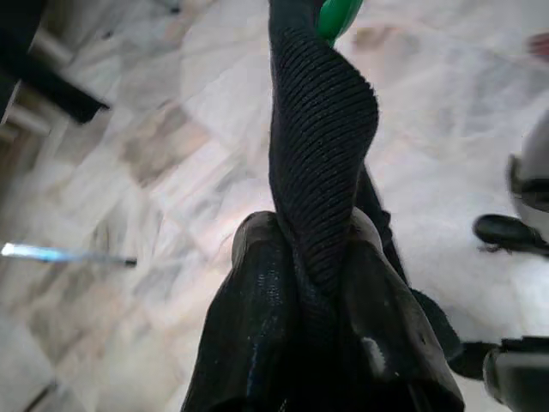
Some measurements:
Give me the range from the camera to the spot at (328, 41). Use m. Round it. Answer: about 0.08 m
Tell me the distance from the viewpoint to the spot at (484, 45). Use m. Round it. Answer: about 0.89 m
Quick check: how far is the spot at (169, 238) from the spot at (148, 348) in m? Round it. Answer: about 0.31 m
Range to the spot at (413, 79) in m? Round it. Answer: about 0.93 m
If you measured from the camera, how much farther would the spot at (169, 238) be than the spot at (326, 178) in m? Round it. Answer: about 0.96 m
